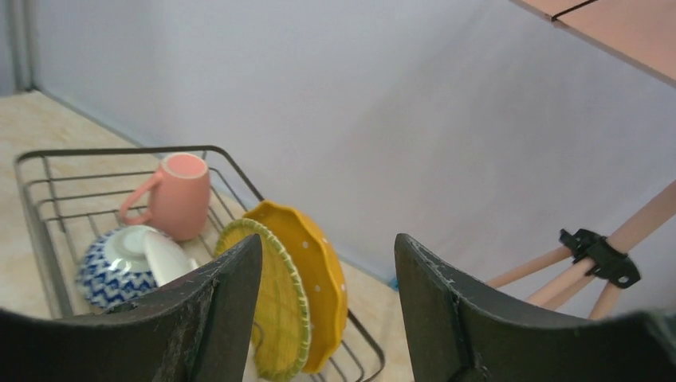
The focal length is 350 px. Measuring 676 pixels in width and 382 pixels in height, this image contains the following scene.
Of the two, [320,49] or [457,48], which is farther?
[320,49]

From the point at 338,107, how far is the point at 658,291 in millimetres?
578

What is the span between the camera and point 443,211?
575mm

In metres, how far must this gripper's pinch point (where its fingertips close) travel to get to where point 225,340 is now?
0.064

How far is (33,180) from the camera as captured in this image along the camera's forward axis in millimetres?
497

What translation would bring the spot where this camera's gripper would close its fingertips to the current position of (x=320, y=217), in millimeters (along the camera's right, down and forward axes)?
(-30, 25, 494)

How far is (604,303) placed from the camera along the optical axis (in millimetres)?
334

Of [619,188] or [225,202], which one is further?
[225,202]

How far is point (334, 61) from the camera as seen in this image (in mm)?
519

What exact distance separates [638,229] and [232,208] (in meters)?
0.554

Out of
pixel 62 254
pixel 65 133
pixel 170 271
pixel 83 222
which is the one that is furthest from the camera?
pixel 65 133

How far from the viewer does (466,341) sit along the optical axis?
70 millimetres

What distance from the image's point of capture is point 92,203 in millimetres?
507

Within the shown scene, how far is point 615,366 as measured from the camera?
1.50 inches

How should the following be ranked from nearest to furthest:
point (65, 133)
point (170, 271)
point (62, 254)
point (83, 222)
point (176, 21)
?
point (170, 271) → point (62, 254) → point (83, 222) → point (176, 21) → point (65, 133)

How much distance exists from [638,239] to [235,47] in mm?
567

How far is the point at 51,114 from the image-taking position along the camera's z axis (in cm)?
62.1

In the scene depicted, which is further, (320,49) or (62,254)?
(320,49)

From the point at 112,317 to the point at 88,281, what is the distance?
1.280 feet

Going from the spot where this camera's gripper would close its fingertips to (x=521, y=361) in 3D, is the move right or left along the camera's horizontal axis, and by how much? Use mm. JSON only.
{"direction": "right", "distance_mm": 32}

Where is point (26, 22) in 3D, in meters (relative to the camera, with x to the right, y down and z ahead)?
(-0.562, -0.308, 0.616)

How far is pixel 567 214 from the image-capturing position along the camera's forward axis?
52.3 cm

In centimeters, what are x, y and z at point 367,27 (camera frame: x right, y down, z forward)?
(4.2, -23.6, 48.8)

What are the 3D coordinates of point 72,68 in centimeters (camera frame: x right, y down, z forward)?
(-50.4, -23.8, 64.6)

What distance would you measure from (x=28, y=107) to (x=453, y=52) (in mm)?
729

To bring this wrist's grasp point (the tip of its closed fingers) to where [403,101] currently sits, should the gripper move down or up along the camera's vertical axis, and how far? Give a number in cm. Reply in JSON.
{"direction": "up", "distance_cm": 15.8}

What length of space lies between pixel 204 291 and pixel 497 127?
0.506m
